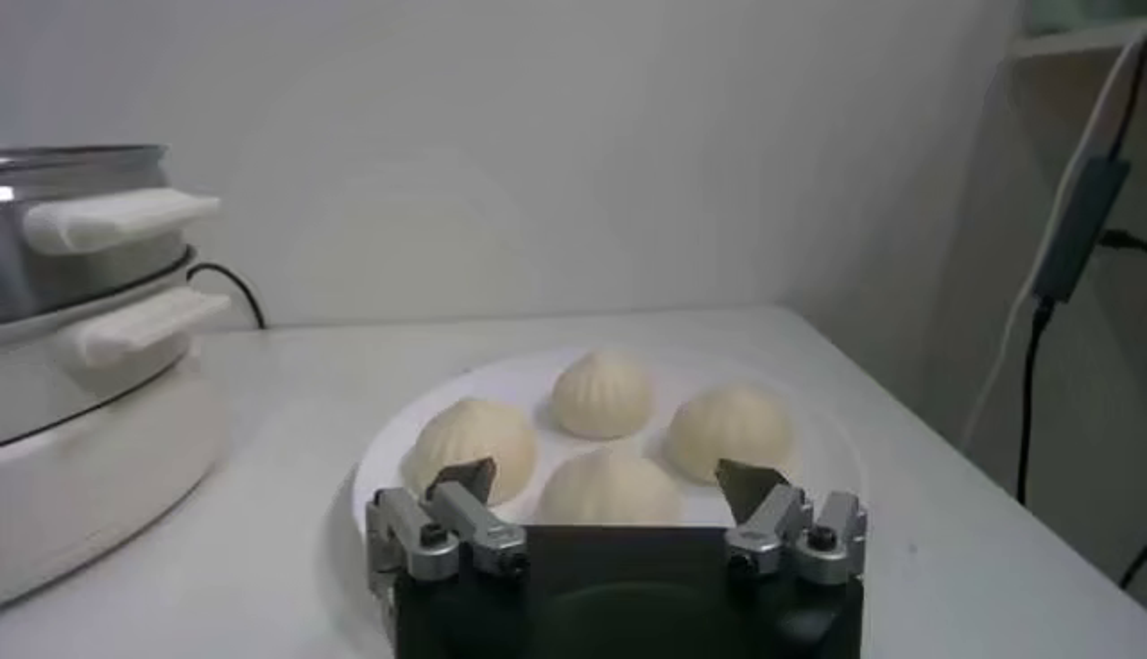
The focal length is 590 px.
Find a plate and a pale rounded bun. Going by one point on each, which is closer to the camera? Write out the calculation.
Plate: pixel (515, 380), depth ~ 49.9 cm
Pale rounded bun: pixel (479, 428), depth ~ 36.9 cm
Compare the depths: 36.9 < 49.9
Answer: pale rounded bun
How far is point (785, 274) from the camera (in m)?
0.693
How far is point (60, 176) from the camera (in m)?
0.297
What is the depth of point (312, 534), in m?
0.348
